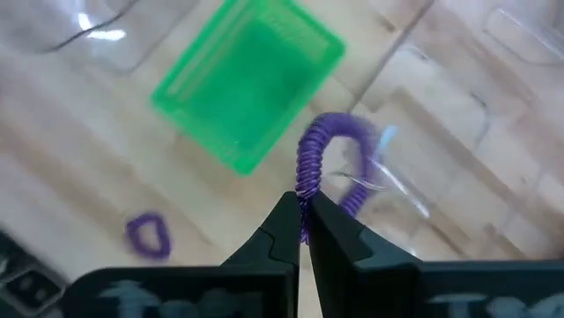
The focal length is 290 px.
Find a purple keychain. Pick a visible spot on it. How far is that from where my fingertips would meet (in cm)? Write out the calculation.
Where the fingertips would meet: at (308, 207), depth ~ 10.9 cm
Purple keychain: at (159, 254), depth ~ 31.2 cm
Forward = object depth - fingertip depth = 31.2 - 10.9 = 20.3 cm
Right of the fingertips ~ -14.2 cm
Down from the fingertips ~ 8.6 cm
Straight-line distance = sqrt(forward**2 + right**2 + down**2) = sqrt(20.3**2 + (-14.2)**2 + 8.6**2) = 26.2 cm
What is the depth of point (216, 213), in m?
0.315
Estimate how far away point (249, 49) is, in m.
0.309
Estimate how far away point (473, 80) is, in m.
0.321
